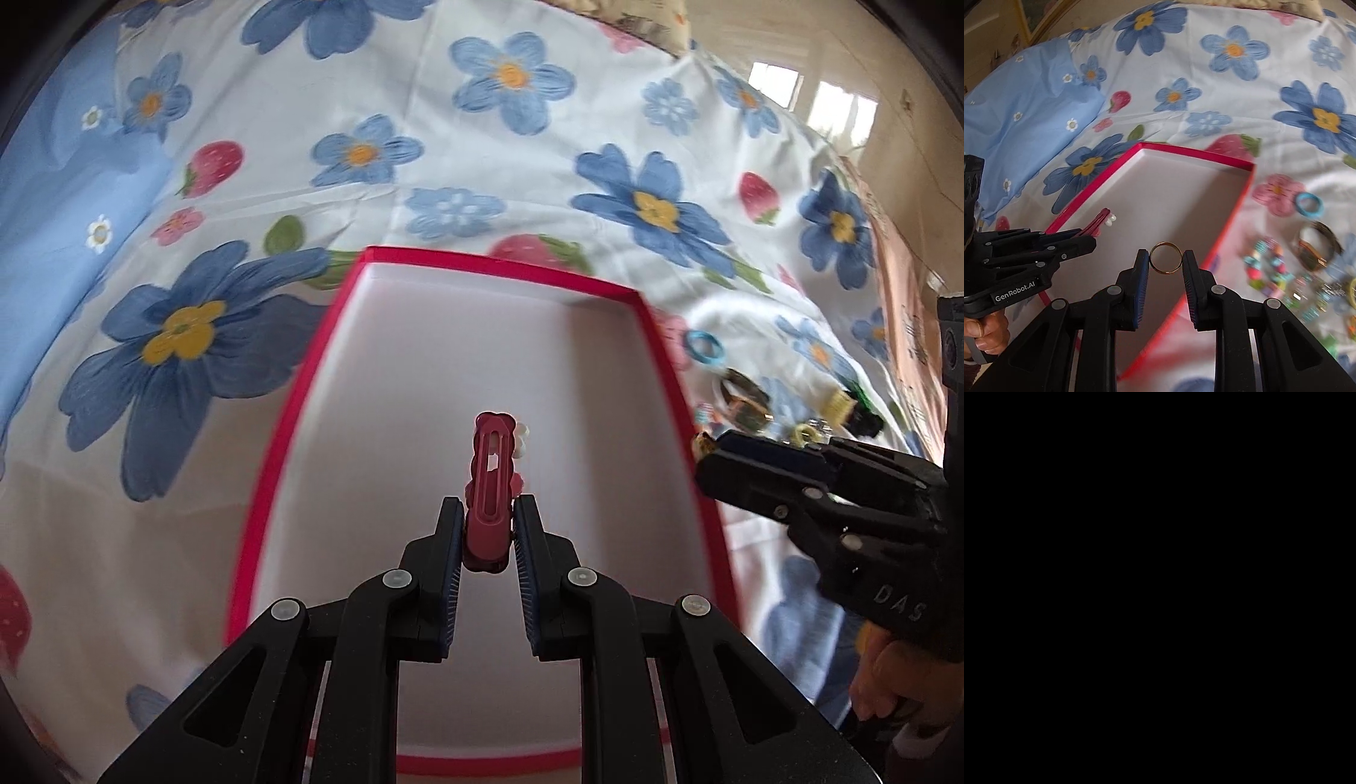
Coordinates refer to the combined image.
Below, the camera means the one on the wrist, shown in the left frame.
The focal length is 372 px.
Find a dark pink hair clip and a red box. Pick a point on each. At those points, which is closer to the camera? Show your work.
Dark pink hair clip: pixel (490, 489), depth ≈ 12.5 cm
Red box: pixel (664, 374), depth ≈ 22.6 cm
Compare the depths: 12.5 < 22.6
Closer: dark pink hair clip
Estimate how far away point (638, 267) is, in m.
0.362
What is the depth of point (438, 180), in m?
0.400
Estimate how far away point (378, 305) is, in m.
0.241
